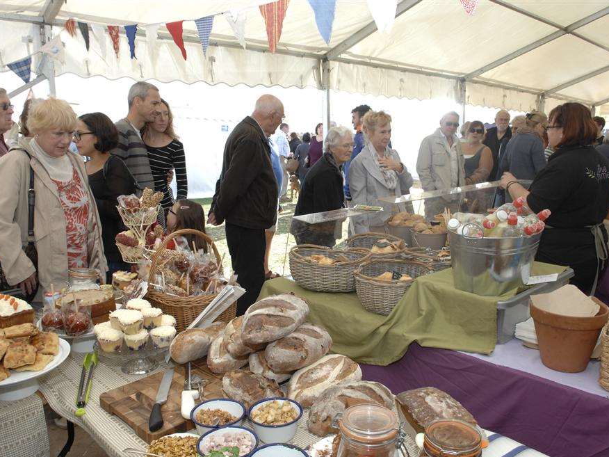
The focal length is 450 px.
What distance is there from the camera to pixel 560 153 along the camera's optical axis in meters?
2.79

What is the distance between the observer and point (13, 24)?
465 centimetres

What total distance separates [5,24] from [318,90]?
4376mm

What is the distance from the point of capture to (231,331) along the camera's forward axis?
160cm

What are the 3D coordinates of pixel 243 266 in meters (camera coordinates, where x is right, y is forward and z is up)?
(-0.50, 3.71, -0.31)

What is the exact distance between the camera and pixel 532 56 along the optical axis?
9.45 meters

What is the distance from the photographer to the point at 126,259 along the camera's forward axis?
2267 mm

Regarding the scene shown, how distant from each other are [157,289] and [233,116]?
39.5ft

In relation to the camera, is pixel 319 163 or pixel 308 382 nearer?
pixel 308 382

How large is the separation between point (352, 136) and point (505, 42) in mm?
6157

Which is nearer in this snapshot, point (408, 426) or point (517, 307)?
point (408, 426)

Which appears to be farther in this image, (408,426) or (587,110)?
(587,110)

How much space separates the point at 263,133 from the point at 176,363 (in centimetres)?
226

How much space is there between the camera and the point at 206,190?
44.1 feet

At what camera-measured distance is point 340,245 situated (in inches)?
115

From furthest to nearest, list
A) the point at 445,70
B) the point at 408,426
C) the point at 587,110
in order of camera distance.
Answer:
the point at 445,70 → the point at 587,110 → the point at 408,426

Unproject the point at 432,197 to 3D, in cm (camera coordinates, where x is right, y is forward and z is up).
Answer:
(102, 362, 25)

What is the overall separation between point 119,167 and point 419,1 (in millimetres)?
4854

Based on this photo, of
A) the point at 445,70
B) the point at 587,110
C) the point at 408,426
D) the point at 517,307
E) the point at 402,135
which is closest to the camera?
the point at 408,426

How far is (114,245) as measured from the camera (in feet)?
10.4

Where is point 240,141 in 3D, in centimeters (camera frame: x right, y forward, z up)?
(-47, 338, 65)

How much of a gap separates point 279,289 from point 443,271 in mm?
947

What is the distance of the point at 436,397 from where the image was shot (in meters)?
1.24
